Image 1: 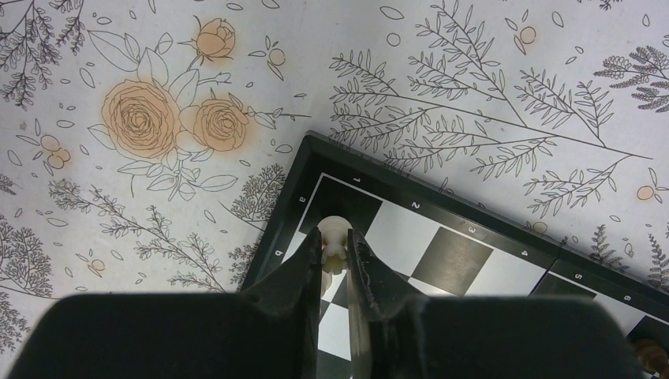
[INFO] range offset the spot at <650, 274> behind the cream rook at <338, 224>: 3.7cm
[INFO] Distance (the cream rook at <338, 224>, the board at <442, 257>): 5.9cm
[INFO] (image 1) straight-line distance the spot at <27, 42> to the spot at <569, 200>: 28.3cm
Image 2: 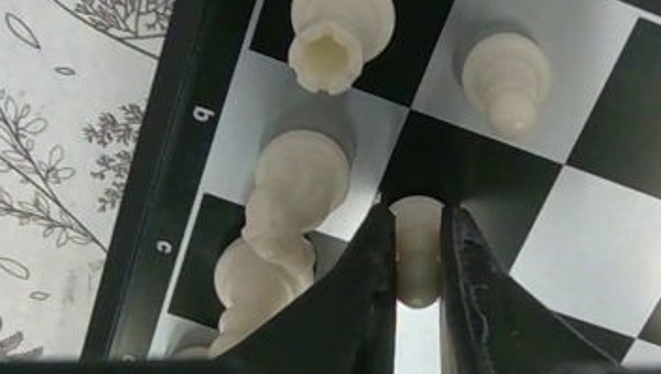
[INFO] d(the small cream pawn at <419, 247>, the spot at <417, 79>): 4.1cm
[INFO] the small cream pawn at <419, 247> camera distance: 11.8cm
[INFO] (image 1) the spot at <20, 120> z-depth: 17.2cm
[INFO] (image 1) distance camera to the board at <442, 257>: 17.5cm
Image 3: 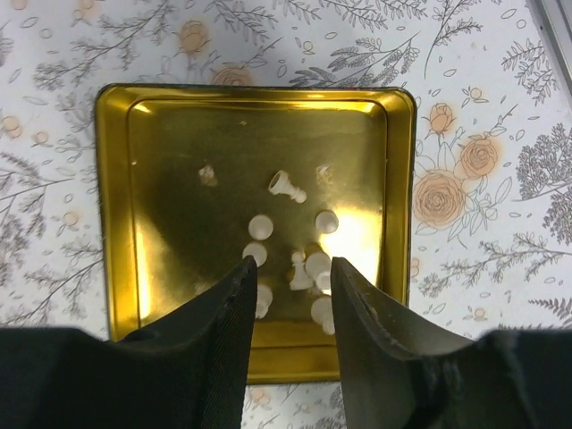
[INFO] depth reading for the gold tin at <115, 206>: 22.1cm
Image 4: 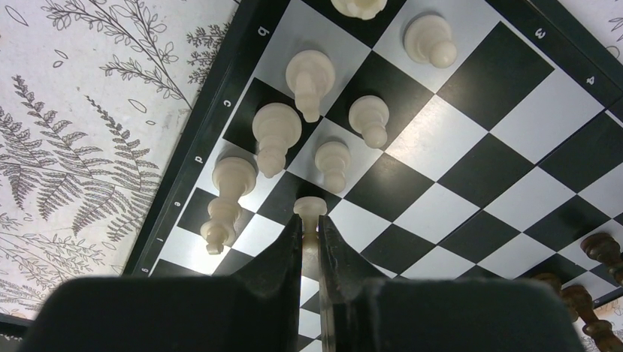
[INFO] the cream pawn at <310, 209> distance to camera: 14.8cm
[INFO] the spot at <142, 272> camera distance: 19.6cm
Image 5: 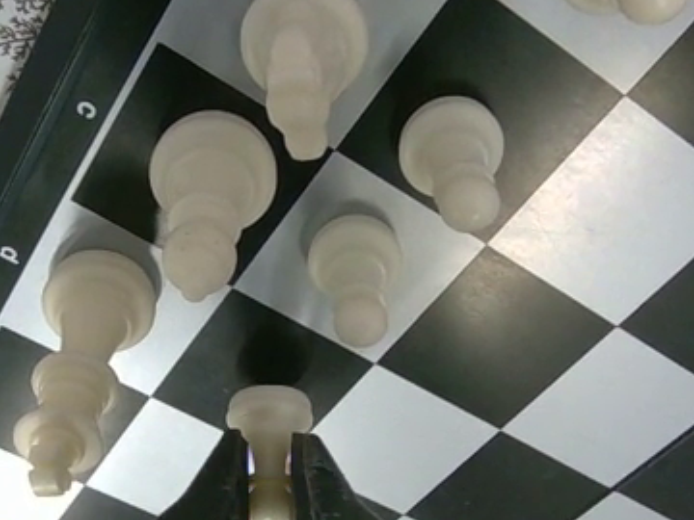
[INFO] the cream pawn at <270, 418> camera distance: 14.7cm
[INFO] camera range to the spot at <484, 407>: 16.6cm
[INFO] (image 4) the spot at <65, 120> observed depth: 15.4cm
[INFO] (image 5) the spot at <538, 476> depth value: 17.8cm
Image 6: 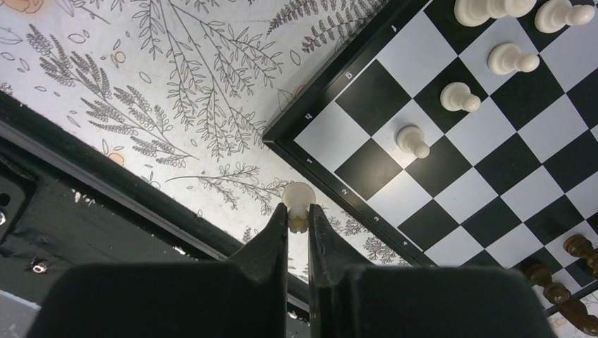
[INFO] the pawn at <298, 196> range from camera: 14.7cm
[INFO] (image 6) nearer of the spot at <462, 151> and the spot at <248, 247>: the spot at <248, 247>
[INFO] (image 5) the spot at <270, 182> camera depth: 13.1cm
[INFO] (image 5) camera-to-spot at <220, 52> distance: 12.5cm
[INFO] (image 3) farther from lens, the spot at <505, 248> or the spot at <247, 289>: the spot at <505, 248>
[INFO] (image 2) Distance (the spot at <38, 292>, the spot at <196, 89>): 7.8cm
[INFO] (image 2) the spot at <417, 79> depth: 14.8cm
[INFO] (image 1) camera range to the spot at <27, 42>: 16.0cm
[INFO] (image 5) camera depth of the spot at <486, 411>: 16.6cm
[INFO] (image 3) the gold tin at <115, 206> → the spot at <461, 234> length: 22.9cm
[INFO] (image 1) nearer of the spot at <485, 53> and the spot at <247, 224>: the spot at <485, 53>
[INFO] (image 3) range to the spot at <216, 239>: 26.1cm
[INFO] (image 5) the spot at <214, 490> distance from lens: 10.6cm
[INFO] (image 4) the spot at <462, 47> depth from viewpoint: 11.7cm
